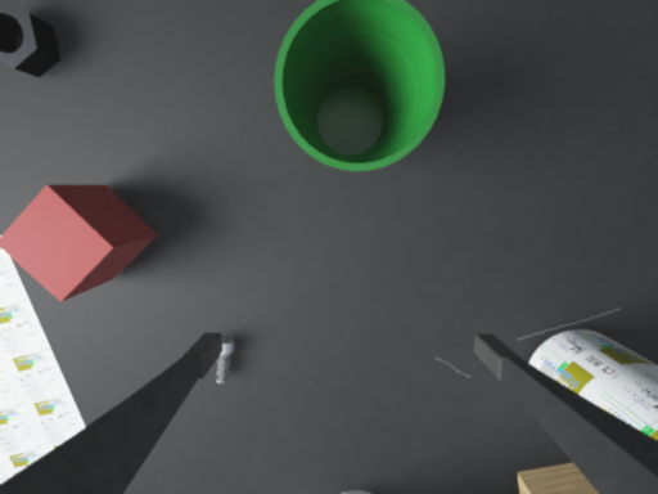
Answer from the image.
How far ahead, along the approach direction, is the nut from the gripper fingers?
Roughly 2.9 in.
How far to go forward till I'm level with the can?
It's 1.8 in.
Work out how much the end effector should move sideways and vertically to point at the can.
Correction is 5.7 in right and 1.6 in down.
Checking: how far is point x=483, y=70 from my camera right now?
About 7.9 in.
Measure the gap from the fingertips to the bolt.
About 5.2 in straight-line.
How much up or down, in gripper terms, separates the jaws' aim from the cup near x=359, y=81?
Target offset 4.9 in up.
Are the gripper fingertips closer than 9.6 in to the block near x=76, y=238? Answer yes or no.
Yes
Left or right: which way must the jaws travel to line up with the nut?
Easy: left.
